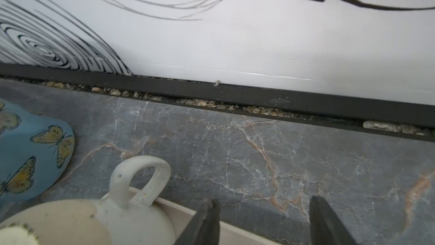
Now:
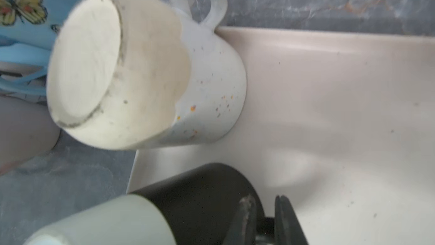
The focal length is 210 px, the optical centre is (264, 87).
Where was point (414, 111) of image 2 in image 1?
out of view
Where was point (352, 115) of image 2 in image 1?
out of view
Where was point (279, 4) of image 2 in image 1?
[218, 180]
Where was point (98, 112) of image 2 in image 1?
out of view
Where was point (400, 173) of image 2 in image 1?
out of view
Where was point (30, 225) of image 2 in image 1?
out of view
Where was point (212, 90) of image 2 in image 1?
out of view
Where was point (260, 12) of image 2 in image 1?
[200, 183]
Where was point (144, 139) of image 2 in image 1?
out of view
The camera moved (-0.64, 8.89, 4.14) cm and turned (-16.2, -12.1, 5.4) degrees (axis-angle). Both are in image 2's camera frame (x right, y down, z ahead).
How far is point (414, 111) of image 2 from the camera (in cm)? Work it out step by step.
Match in image 1: out of view, so can't triangulate
Estimated depth ≈ 12.1 cm
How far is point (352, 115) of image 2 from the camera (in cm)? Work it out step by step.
Match in image 1: out of view, so can't triangulate
Estimated depth ≈ 13.5 cm
